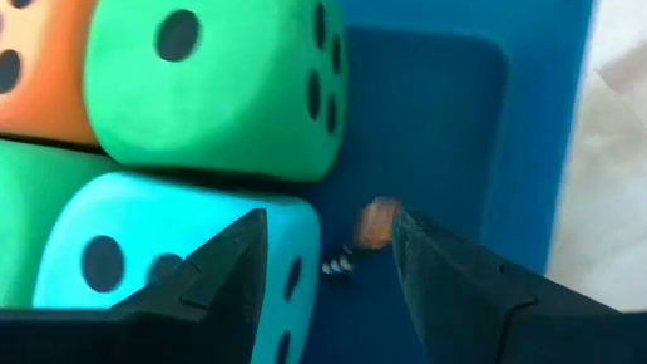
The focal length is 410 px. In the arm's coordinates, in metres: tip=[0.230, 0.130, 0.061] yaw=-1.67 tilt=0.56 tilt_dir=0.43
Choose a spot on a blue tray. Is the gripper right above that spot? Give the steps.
Blue tray: pixel (480, 72)
Where the gripper would land: (370, 215)
Gap right in the picture ≈ 0.049 m
Gap up in the picture ≈ 0.062 m
Picture right, in the arm's axes = (cos(yaw), sin(yaw)) = (cos(-1.67), sin(-1.67)) = (-0.099, -0.995)
Picture up, in the arm's axes = (-sin(yaw), cos(yaw)) = (0.995, -0.099)
Move = gap right × picture right + gap up × picture up = 0.049 × (-0.099, -0.995) + 0.062 × (0.995, -0.099) = (0.057, -0.055) m
New position = tip + move = (0.230, 0.130) + (0.057, -0.055) = (0.287, 0.075) m
Distance to move = √(0.057² + (-0.055)²) = 0.079 m
Lined up (within 0.02 m)? 0.079 ≥ 0.02, so no
